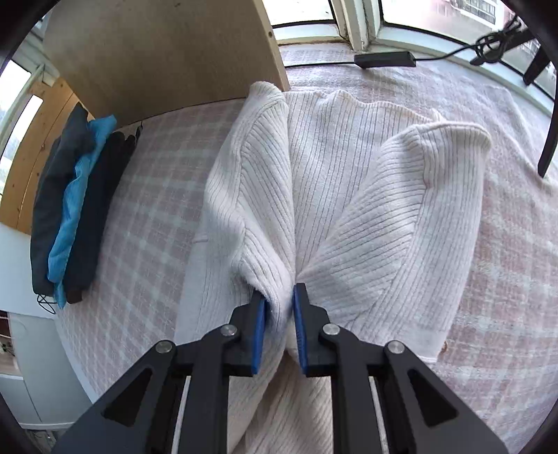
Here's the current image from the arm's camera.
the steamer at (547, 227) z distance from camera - steamer not found
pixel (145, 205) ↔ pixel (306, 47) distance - 31.0 cm
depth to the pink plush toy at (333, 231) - not in view
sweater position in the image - (348, 174)
